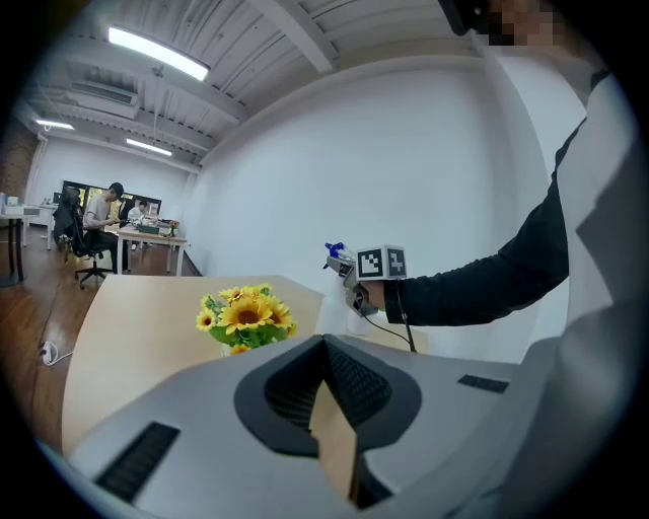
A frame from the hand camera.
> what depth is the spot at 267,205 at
approximately 134.2 cm
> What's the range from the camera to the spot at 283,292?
approximately 79.0 cm
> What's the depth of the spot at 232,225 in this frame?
approximately 169.3 cm
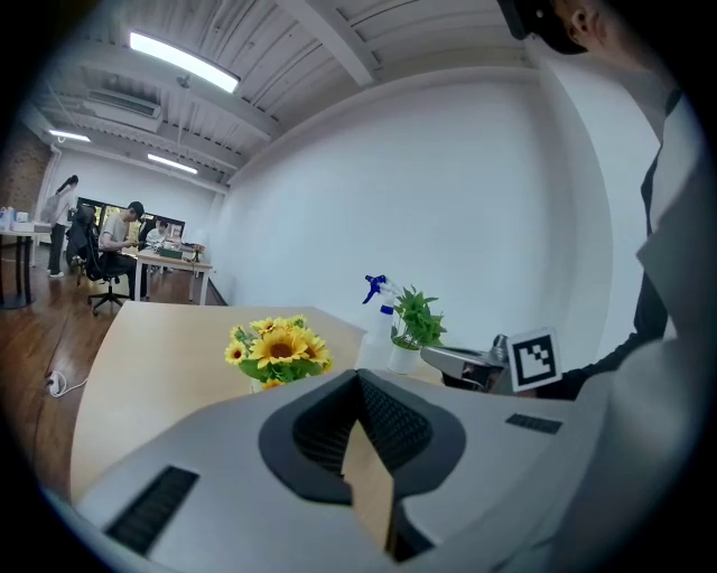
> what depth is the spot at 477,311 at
approximately 65.4 cm
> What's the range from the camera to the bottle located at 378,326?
approximately 38.6 cm
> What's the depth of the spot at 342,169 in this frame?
approximately 120.6 cm
